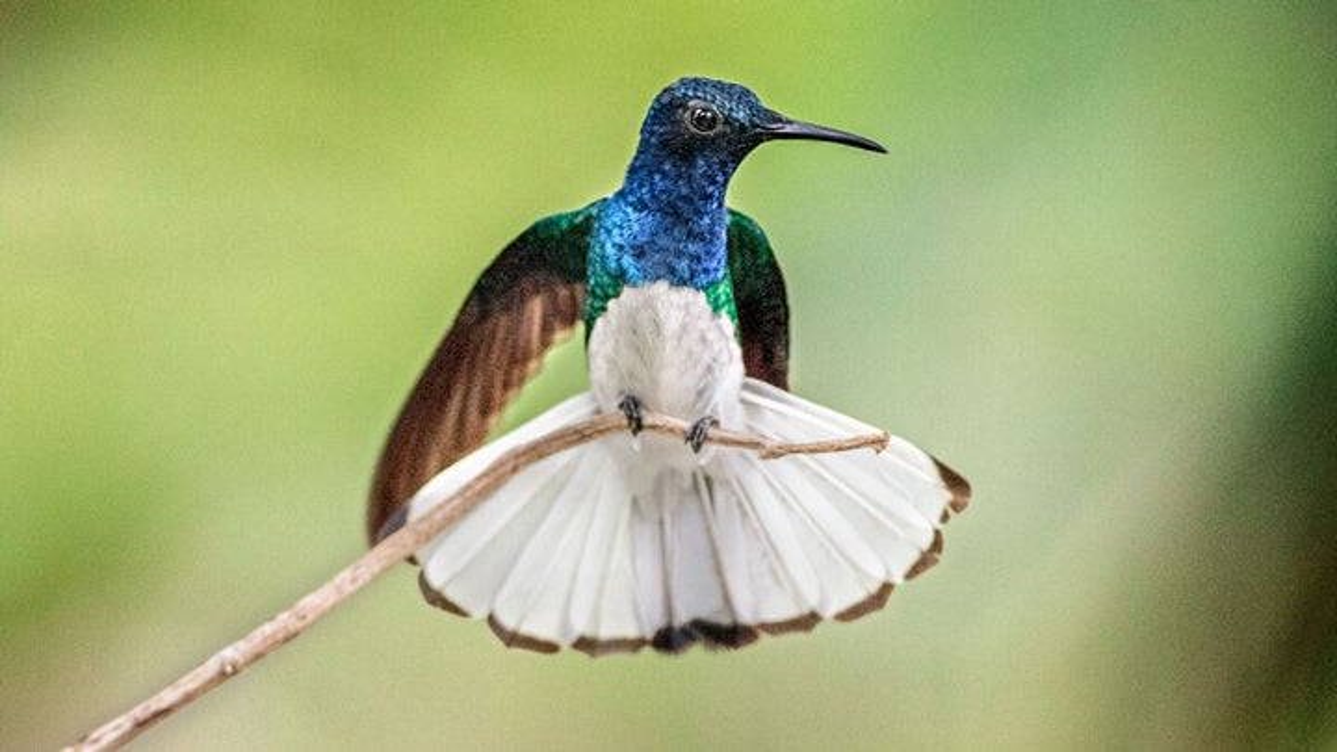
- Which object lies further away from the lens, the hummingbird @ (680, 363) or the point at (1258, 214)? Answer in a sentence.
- Depth comparison of the hummingbird @ (680, 363) and the point at (1258, 214): the farther is the point at (1258, 214).
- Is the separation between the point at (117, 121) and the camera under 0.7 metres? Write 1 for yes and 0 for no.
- 1
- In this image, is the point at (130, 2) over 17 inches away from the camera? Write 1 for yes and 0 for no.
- 0
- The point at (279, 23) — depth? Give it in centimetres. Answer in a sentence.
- The camera is separated from the point at (279, 23) by 30.1 centimetres.
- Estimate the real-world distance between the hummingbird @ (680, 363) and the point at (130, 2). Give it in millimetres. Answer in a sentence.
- Measured point to point, the hummingbird @ (680, 363) and the point at (130, 2) are 99 millimetres apart.
